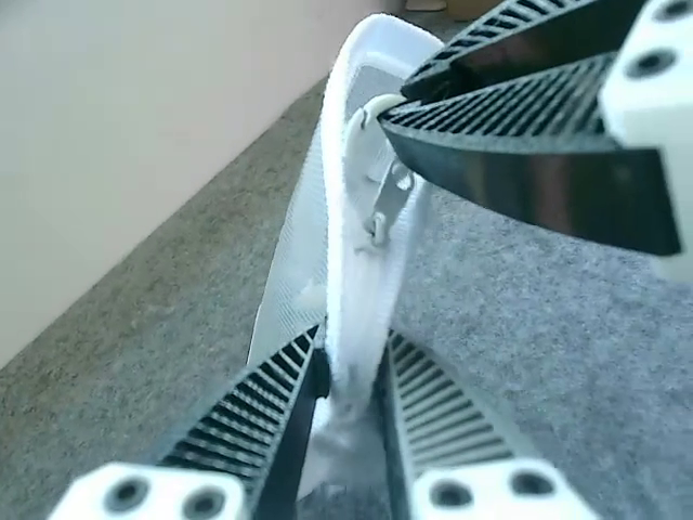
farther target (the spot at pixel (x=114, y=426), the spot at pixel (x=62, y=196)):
spot at pixel (x=62, y=196)
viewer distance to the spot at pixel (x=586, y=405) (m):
0.229
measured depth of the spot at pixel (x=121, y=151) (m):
0.433
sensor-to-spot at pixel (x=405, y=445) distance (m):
0.086
